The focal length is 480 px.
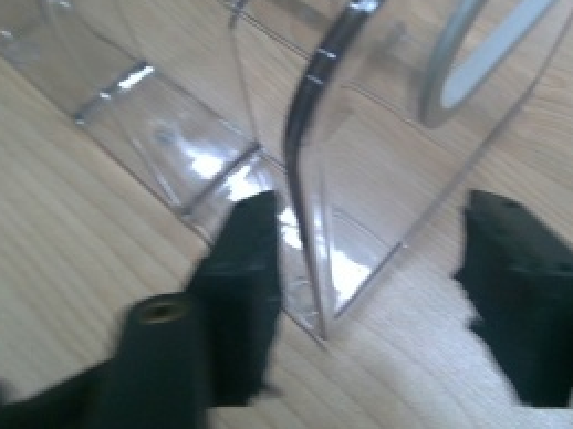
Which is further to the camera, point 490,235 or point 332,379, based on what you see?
point 332,379

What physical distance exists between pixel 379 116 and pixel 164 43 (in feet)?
0.40

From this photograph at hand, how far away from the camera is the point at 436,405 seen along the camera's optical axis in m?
0.17

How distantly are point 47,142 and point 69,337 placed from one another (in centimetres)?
9.6

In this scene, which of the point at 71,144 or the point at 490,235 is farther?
the point at 71,144

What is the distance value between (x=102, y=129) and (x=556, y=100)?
8.49 inches

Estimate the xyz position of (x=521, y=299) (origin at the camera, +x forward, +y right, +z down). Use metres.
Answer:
(0.073, 0.037, 0.013)

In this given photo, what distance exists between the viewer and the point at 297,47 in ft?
0.80

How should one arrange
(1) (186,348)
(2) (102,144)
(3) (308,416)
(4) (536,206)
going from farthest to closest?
(2) (102,144)
(4) (536,206)
(3) (308,416)
(1) (186,348)

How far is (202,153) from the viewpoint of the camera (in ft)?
0.73

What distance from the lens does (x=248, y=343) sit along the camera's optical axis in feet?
0.25

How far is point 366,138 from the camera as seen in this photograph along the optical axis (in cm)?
21.7

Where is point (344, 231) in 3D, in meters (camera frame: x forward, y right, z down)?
(0.199, 0.024, 0.007)

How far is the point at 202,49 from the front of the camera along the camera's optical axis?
0.25 metres

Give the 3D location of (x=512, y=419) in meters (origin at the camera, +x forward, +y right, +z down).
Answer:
(0.162, 0.079, 0.071)

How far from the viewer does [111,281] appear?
203mm

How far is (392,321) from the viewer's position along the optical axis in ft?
0.59

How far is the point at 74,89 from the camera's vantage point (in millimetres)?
250

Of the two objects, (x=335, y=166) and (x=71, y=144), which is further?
(x=71, y=144)

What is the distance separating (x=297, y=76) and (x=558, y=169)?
0.13 metres

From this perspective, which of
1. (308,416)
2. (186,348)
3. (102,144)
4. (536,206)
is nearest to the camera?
(186,348)

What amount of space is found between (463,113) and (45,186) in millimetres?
194
